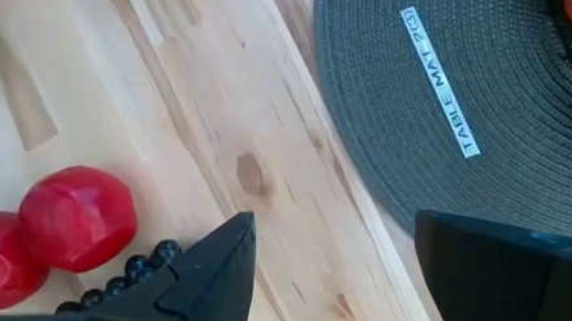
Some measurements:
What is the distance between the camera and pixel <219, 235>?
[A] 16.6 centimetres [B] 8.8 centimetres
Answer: [B] 8.8 centimetres
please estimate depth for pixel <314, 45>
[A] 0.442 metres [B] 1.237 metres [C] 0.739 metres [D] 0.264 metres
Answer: [D] 0.264 metres
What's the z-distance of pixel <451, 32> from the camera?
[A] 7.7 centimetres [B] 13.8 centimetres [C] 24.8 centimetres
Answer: [C] 24.8 centimetres
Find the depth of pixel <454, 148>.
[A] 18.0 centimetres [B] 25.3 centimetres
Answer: [B] 25.3 centimetres
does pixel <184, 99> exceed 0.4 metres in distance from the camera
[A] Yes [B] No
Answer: [B] No
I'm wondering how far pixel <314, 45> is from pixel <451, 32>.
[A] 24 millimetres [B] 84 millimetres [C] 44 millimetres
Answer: [B] 84 millimetres
